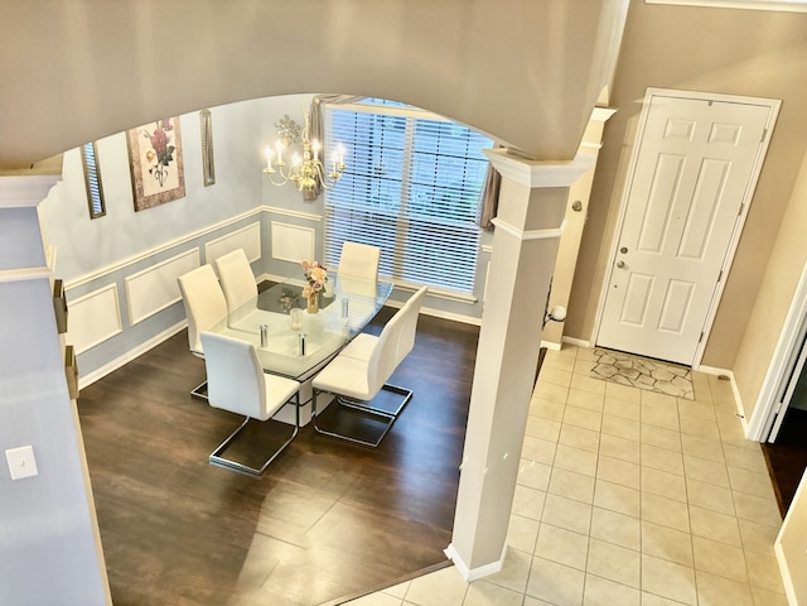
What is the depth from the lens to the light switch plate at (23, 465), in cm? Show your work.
Edge pixels: (18, 447), (25, 478)
True span parallel to the image plane ≈ 11.8 cm
Apparent span = √((25 − 18)² + (478 − 447)²) = 32 px
Focal length ≈ 590 px
Distance = focal length × true span ÷ apparent span = 590 × 11.8 ÷ 32 = 217.6 cm
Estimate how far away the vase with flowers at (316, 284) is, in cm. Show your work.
Edge pixels: (314, 261), (315, 313)
True span parallel to the image plane ≈ 40.2 cm
Apparent span = √((315 − 314)² + (313 − 261)²) = 52 px
Distance = focal length × true span ÷ apparent span = 590 × 40.2 ÷ 52 = 456.1 cm
